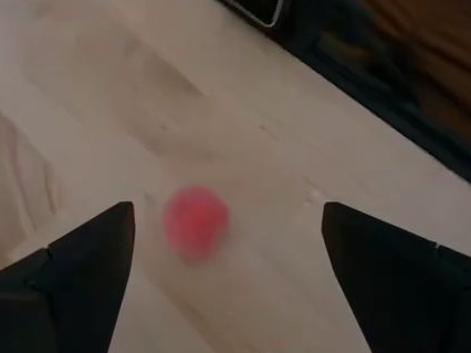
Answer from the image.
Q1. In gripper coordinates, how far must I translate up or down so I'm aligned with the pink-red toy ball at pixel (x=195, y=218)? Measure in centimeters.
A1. 3.8 centimeters down

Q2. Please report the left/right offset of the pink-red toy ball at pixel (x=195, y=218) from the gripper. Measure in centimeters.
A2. 1.3 centimeters to the left

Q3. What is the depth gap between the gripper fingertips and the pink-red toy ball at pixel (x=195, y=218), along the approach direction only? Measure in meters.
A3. 0.071 meters

